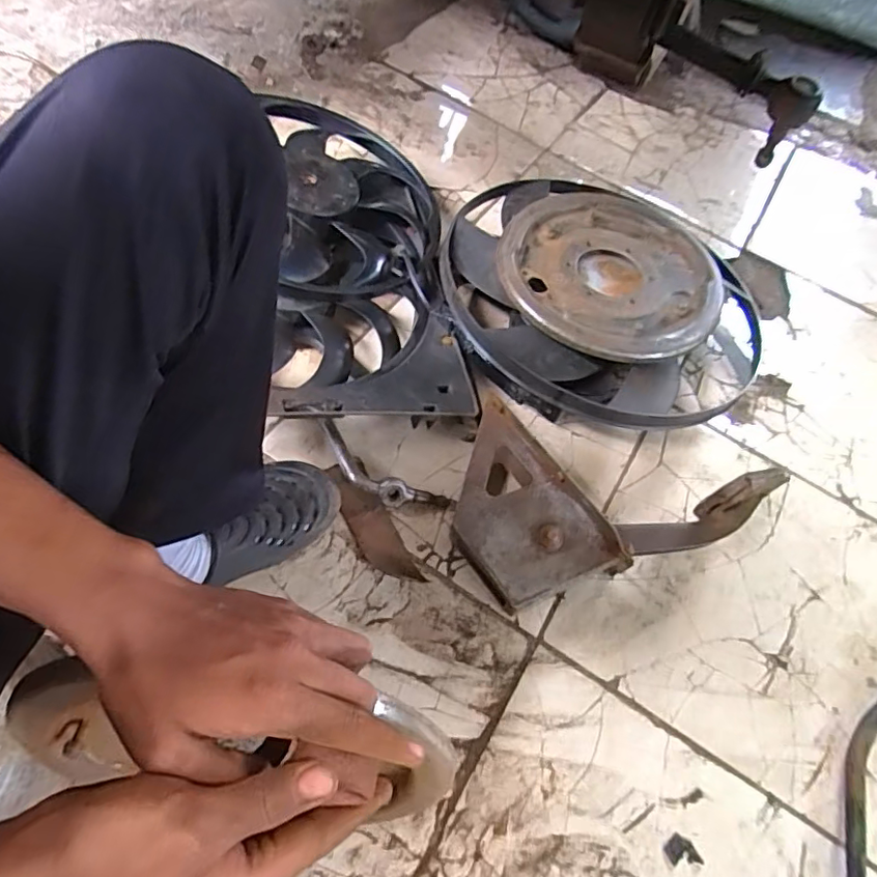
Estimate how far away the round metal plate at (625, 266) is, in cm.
78.2
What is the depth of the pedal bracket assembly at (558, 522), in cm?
69.9
